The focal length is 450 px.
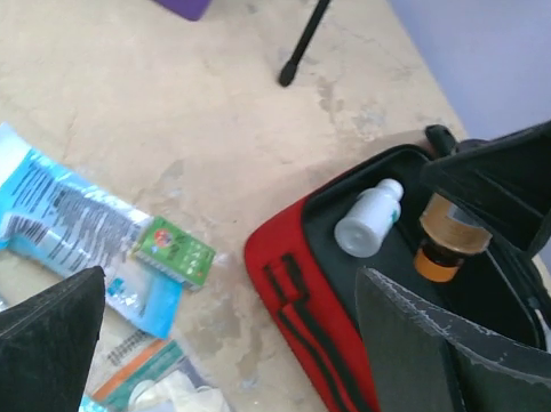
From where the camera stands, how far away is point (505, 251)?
0.467 meters

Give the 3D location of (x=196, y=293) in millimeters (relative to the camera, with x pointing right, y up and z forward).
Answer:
(-64, -71, 355)

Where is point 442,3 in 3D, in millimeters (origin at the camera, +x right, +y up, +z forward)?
(275, 333, 740)

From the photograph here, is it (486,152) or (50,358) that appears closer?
(50,358)

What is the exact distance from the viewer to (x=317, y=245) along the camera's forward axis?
44.5cm

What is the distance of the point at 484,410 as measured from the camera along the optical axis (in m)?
0.071

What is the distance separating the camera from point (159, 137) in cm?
39.7

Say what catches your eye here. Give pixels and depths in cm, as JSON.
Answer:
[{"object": "medicine kit", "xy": [263, 252], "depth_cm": 36.9}]

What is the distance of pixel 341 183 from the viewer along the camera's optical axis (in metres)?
0.384

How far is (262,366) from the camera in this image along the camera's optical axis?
362mm

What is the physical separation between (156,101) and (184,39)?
0.097 meters

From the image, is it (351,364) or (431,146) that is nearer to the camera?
(351,364)

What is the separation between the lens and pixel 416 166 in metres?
0.484

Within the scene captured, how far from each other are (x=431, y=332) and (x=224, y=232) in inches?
12.31

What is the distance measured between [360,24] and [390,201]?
36.1cm

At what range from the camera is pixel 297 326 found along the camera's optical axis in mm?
348

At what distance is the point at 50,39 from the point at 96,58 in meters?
0.040

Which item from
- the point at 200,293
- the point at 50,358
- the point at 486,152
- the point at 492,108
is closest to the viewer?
the point at 50,358
